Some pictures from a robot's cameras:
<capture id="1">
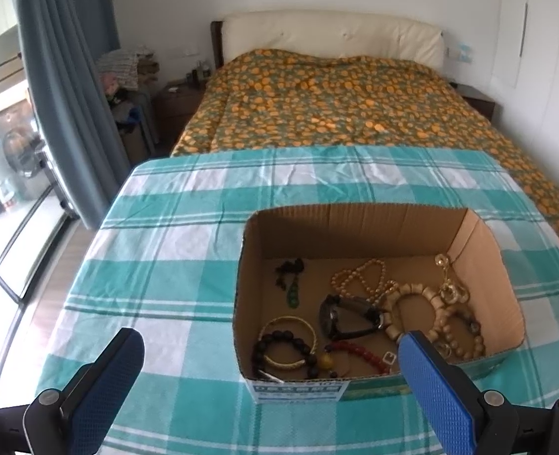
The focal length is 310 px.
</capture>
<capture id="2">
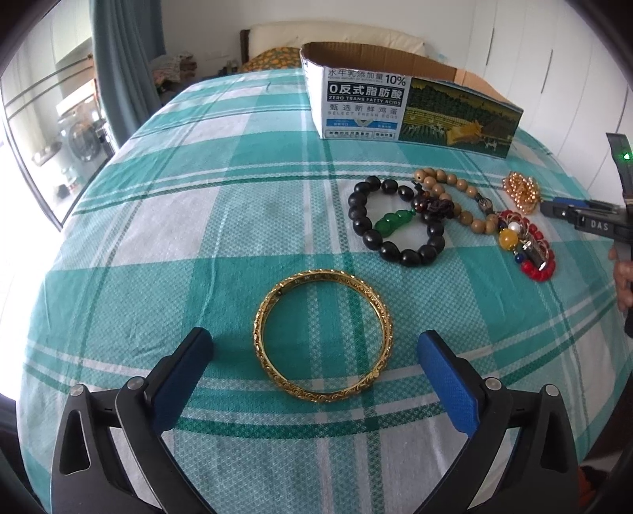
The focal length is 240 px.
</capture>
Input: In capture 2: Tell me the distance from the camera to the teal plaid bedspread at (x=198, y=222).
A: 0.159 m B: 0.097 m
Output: A
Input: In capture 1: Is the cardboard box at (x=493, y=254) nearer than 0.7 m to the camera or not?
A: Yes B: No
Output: A
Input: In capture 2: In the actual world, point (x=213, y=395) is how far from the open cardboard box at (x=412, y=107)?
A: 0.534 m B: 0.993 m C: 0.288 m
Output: C
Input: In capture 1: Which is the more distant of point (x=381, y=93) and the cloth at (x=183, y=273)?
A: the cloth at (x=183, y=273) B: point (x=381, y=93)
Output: B
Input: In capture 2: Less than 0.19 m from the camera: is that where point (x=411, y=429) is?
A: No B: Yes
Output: B
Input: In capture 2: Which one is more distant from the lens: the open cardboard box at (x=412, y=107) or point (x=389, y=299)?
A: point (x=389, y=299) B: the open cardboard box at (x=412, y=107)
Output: B
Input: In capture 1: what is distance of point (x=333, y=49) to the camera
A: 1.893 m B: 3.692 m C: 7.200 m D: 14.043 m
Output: A
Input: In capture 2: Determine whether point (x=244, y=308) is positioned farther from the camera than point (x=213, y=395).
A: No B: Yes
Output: B
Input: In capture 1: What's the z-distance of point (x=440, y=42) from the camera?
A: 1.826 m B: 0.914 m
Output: A
